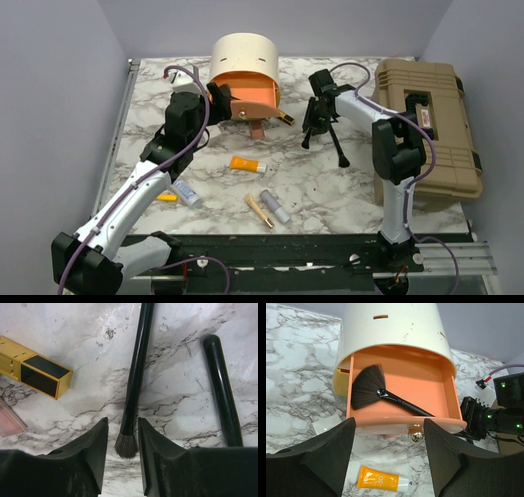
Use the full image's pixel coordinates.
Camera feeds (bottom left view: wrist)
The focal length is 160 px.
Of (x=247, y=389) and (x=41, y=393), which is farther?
(x=41, y=393)

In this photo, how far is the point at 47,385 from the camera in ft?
0.451

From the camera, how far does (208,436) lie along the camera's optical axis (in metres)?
0.154

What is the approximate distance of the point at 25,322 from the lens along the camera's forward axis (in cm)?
13.5

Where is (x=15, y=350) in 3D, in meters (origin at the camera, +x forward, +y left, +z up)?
(0.139, 0.102, 0.045)

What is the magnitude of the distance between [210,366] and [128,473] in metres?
0.174

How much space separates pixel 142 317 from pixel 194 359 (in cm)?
4.9

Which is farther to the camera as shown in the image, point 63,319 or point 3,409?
point 3,409

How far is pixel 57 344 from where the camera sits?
13.9 centimetres

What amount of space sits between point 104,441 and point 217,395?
95 millimetres

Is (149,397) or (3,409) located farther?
(3,409)

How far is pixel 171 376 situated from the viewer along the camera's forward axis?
13.1 cm

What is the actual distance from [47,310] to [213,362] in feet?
0.440

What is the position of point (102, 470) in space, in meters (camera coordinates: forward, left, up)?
(0.112, 0.020, -0.050)

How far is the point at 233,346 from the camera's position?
11.0 centimetres

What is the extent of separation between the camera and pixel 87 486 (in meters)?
0.074

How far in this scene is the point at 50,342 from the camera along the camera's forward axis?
0.459 ft
